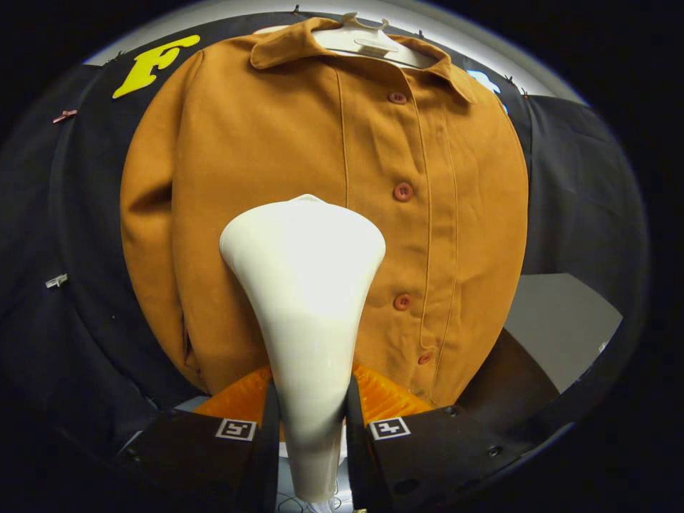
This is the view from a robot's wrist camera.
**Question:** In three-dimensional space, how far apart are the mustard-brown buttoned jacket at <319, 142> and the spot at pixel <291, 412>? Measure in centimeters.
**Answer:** They're about 19.4cm apart.

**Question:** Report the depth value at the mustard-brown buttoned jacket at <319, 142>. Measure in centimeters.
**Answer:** The mustard-brown buttoned jacket at <319, 142> sits about 14.8cm away.

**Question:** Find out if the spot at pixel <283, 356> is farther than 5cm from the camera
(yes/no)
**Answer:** Yes

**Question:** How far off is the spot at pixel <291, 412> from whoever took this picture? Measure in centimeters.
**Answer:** The camera is 9.3cm from the spot at pixel <291, 412>.

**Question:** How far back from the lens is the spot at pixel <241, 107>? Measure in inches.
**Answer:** Around 5.0in.

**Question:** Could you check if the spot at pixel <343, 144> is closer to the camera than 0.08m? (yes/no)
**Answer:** No

